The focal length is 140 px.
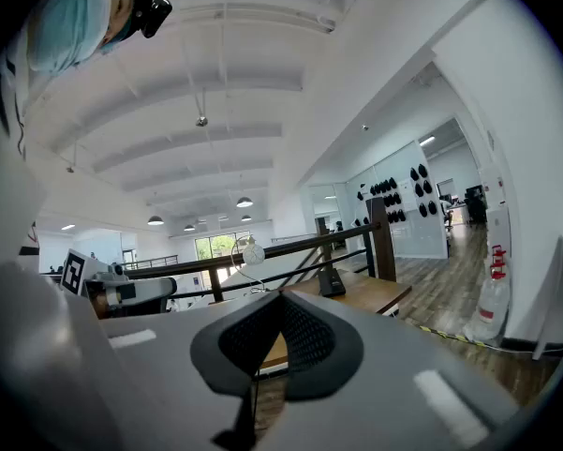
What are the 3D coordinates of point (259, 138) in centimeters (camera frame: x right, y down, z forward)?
(-63.9, -246.6, 362.0)

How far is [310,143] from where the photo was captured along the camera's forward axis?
2.384 m

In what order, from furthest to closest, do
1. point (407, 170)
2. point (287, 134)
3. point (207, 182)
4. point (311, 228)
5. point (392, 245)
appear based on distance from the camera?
point (207, 182) → point (311, 228) → point (287, 134) → point (407, 170) → point (392, 245)

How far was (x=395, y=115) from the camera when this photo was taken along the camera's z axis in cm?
217.8

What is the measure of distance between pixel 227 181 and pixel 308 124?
400.3 centimetres

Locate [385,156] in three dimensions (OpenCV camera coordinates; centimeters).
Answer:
(254.7, -169.3, 280.9)

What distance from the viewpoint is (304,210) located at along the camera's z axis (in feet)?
13.607

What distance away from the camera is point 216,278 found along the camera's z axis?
3.366ft

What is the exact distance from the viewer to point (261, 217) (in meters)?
6.485

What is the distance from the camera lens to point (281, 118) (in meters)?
3.085

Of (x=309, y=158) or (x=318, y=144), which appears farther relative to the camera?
(x=309, y=158)

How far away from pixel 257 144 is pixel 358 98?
3.297 meters

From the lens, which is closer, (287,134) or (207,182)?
(287,134)

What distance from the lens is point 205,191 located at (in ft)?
17.310

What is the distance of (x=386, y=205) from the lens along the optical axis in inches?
126.41

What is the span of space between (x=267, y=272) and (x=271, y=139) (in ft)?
11.745

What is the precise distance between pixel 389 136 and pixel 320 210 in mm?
2856

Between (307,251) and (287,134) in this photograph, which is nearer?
(307,251)

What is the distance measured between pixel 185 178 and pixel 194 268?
15.257ft

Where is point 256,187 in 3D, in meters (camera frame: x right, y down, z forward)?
(-1.086, -1.606, 5.917)

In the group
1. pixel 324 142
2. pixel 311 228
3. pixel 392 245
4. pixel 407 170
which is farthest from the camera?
pixel 311 228

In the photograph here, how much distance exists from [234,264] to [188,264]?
371 millimetres

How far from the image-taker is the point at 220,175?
475.4 centimetres
